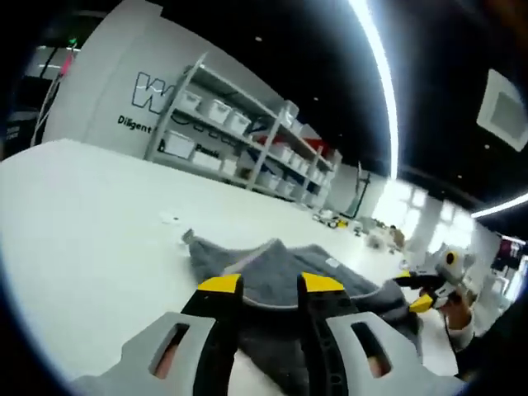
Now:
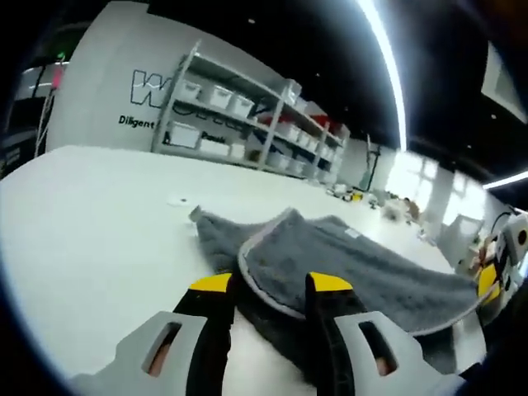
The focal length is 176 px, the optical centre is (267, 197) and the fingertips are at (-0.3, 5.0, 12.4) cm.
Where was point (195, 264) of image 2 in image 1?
[185, 285]
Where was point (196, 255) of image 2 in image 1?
[187, 278]
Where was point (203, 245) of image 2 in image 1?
[194, 269]
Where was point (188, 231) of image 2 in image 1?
[180, 251]
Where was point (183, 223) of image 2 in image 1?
[175, 243]
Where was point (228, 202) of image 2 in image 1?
[217, 223]
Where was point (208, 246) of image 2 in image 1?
[199, 270]
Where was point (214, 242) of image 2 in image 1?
[205, 267]
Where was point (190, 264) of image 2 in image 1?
[181, 284]
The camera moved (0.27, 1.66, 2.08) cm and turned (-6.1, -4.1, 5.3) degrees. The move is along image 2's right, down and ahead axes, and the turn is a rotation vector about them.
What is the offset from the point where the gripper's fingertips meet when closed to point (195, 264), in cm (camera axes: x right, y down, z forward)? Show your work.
In image 1: (185, 285)
Lens distortion: too large to triangulate
Depth by eye ≈ 15.0 cm
Right of the camera ≈ -6.9 cm
Down from the camera ≈ 6.4 cm
Offset = (right, down, depth) - fingertips = (-6.9, 6.4, 15.0) - (-0.3, 5.0, 12.4) = (-6.6, 1.4, 2.6) cm
If I closed now, would that point be between the fingertips? no
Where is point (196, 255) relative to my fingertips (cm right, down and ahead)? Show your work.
In image 1: (187, 278)
Lens distortion: too large to triangulate
Depth by eye ≈ 16.5 cm
Right of the camera ≈ -7.3 cm
Down from the camera ≈ 6.0 cm
Offset = (right, down, depth) - fingertips = (-7.3, 6.0, 16.5) - (-0.3, 5.0, 12.4) = (-7.0, 1.0, 4.1) cm
If I closed now, would that point be between the fingertips? no
